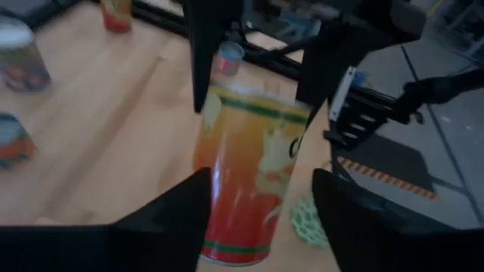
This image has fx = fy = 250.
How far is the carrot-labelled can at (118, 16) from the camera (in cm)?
58.0
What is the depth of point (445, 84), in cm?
64.6
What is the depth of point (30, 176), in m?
0.370
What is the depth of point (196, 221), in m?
0.081
